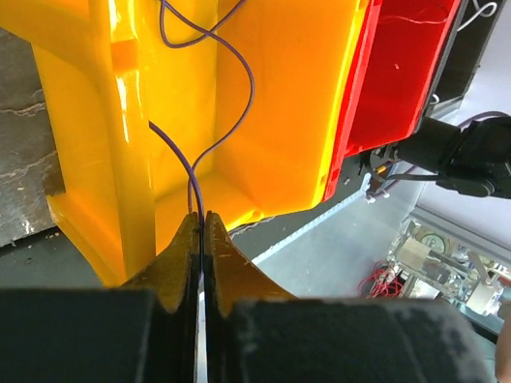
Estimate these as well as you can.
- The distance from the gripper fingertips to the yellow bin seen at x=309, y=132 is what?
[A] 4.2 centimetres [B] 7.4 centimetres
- B
